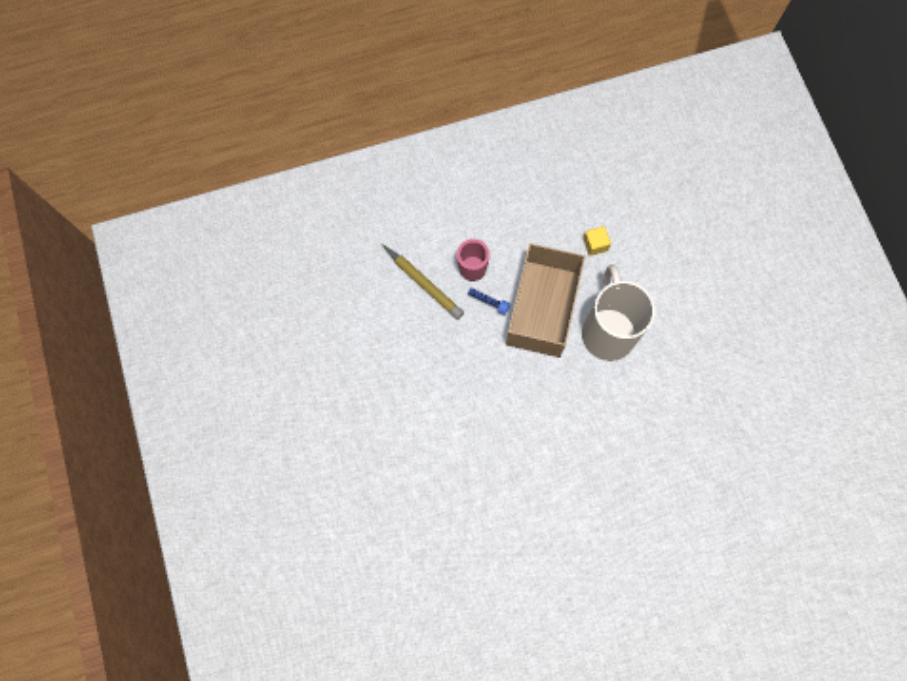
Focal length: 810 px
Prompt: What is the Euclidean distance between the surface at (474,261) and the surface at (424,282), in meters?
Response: 0.07

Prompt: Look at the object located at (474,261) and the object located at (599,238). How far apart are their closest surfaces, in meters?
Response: 0.13

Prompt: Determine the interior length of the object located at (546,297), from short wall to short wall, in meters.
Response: 0.12

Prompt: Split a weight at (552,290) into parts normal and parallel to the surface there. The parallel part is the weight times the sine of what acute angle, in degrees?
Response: 0

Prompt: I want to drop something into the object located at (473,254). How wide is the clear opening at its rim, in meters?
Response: 0.03

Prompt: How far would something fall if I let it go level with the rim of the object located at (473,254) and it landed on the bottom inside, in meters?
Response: 0.05

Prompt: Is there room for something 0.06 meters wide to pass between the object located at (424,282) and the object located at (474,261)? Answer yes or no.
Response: No.

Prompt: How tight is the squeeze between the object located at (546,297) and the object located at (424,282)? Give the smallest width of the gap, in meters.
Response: 0.06

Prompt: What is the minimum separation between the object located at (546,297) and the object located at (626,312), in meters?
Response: 0.02

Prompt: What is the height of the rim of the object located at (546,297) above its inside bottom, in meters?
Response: 0.06

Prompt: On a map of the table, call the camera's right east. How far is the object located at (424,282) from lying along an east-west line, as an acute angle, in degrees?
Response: 44

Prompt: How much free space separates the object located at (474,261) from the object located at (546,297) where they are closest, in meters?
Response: 0.05

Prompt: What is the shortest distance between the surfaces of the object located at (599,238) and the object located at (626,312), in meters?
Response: 0.05

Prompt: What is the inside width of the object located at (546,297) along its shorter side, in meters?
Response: 0.07

